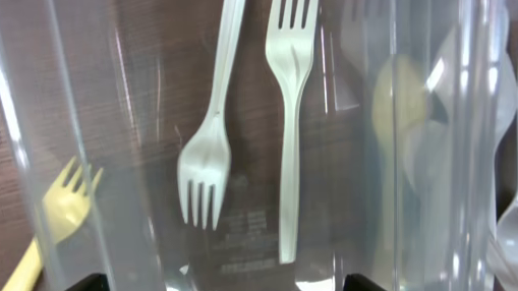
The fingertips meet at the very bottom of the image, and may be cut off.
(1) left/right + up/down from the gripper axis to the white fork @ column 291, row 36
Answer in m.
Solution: 0.035 m to the right and 0.060 m up.
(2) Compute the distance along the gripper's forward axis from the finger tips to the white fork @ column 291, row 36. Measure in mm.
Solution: 126 mm.
